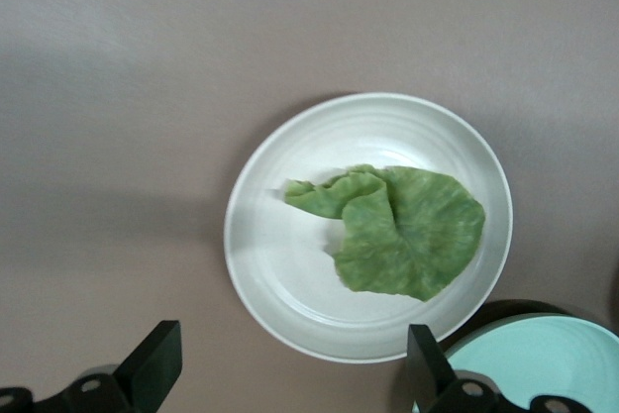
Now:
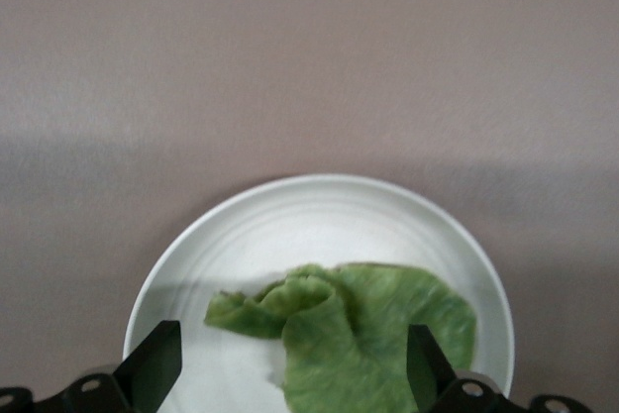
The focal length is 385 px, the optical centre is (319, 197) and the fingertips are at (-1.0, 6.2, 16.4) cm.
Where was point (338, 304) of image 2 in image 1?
[385, 195]
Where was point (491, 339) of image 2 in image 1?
[495, 232]
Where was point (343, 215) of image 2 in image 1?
[395, 128]
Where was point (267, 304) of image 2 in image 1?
[335, 189]
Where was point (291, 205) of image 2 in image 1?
[357, 116]
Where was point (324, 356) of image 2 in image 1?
[371, 232]
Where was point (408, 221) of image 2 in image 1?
[445, 137]
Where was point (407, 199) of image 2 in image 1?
[447, 117]
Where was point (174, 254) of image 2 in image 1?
[270, 146]
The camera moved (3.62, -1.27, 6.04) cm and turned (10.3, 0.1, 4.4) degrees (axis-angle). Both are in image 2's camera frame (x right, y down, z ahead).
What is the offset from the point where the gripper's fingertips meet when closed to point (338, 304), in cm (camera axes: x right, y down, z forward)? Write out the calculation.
Same point in image 1: (385, 195)
Lens distortion: small
Corrected for the turn = (385, 195) rotated by (-10.3, -0.1, -4.4) degrees = (388, 260)
Disparity in x = 388 − 338 = 50 px
Pixels from centre = 388 − 319 = 69 px
Depth = (focal length × move right − pixels from centre × move ahead) ÷ disparity = (385 × 3.62 − 69 × 6.04) ÷ 50 = (1393.7 − 416.76) ÷ 50 = 976.94 ÷ 50 = 19.5 cm
Right of the camera = (x − centre x) × depth ÷ focal length = (338 − 319) × 19.5 ÷ 385 = 1.0 cm
Down from the camera = (y − centre y) × depth ÷ focal length = (304 − 197) × 19.5 ÷ 385 = 5.4 cm
Offset = (right, down, depth) − fingertips = (1.0, 5.4, 19.5) − (-1.0, 6.2, 16.4) = (2.0, -0.8, 3.1) cm
Would the fingertips close on that exact spot? no
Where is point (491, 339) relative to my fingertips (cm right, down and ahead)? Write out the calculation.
Same point in image 1: (495, 232)
Lens distortion: small
Corrected for the turn = (495, 232) rotated by (-10.3, -0.1, -4.4) degrees = (504, 289)
Disparity in y = 289 − 339 = -50 px
Pixels from centre = 289 − 197 = 92 px
Depth = (focal length × move down − pixels from centre × move ahead) ÷ disparity = (385 × (-1.27) − 92 × 6.04) ÷ (-50) = (-488.95 − 555.68) ÷ (-50) = -1044.63 ÷ (-50) = 20.9 cm
Right of the camera = (x − centre x) × depth ÷ focal length = (491 − 319) × 20.9 ÷ 385 = 9.3 cm
Down from the camera = (y − centre y) × depth ÷ focal length = (339 − 197) × 20.9 ÷ 385 = 7.7 cm
Offset = (right, down, depth) − fingertips = (9.3, 7.7, 20.9) − (-1.0, 6.2, 16.4) = (10.3, 1.5, 4.5) cm
Would the fingertips close on that exact spot? no
